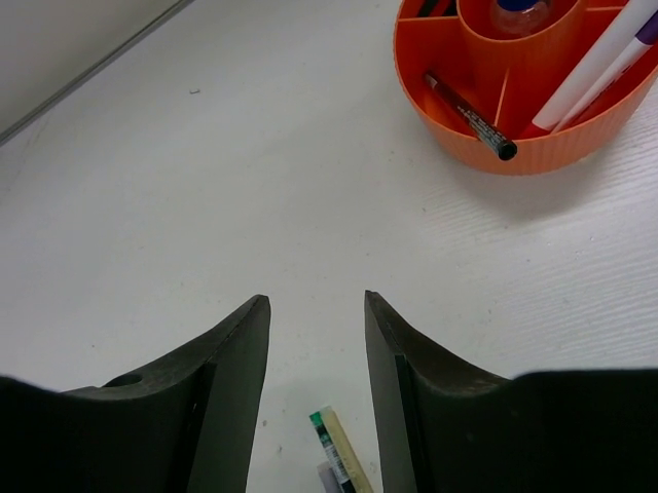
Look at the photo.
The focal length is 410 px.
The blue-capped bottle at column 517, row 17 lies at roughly 204 mm from the camera.
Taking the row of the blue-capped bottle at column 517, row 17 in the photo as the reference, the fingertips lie below it.
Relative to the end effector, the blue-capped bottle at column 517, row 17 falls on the right.
